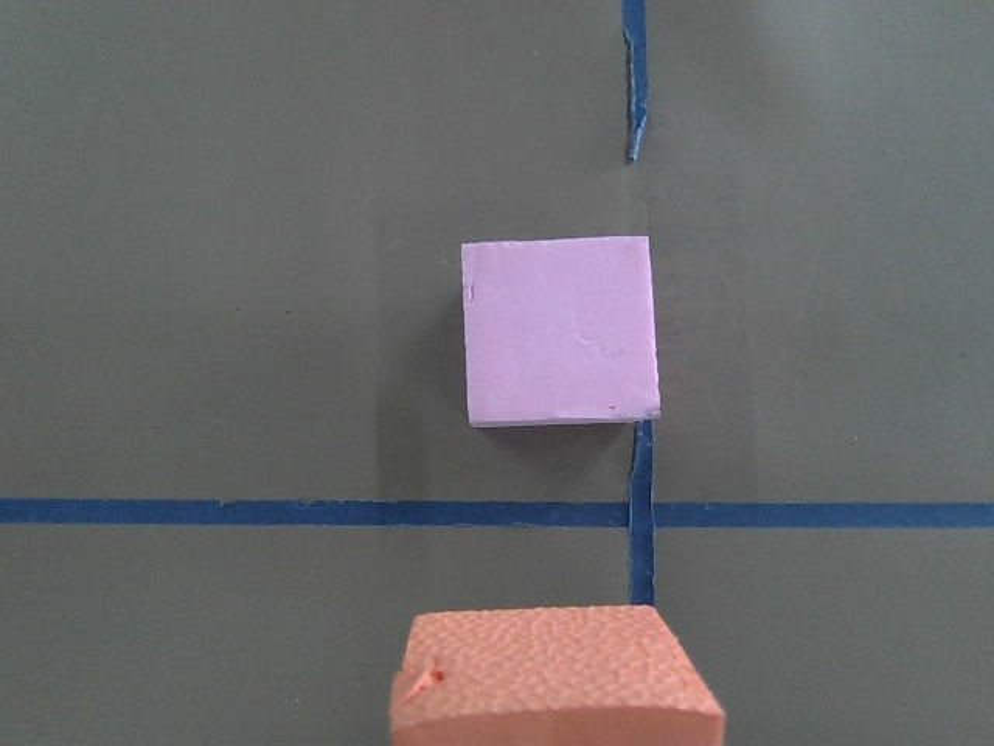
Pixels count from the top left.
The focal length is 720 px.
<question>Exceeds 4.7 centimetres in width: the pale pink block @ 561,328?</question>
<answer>Yes.</answer>
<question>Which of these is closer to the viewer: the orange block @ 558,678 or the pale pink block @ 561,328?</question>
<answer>The orange block.</answer>
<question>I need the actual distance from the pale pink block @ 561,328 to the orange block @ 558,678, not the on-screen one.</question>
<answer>5.3 inches.</answer>
